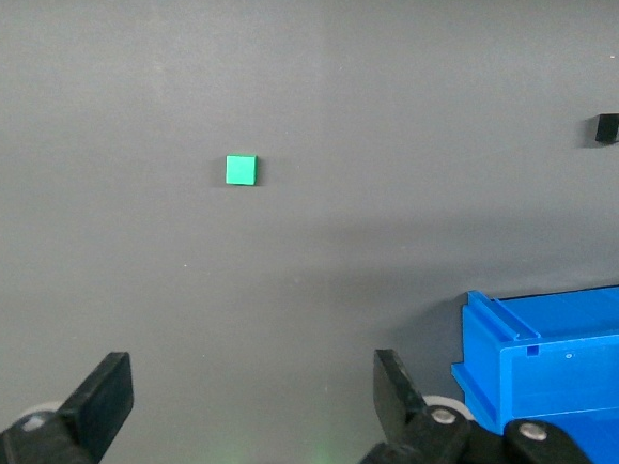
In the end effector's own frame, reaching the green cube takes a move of 1.5 inches to the left, 3.9 inches up and 14.6 inches forward.
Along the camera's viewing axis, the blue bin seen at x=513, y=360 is 17.8 inches out.
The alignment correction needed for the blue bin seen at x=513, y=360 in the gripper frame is 10.5 inches to the right and 4.6 inches down.
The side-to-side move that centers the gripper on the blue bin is 10.5 inches to the right.
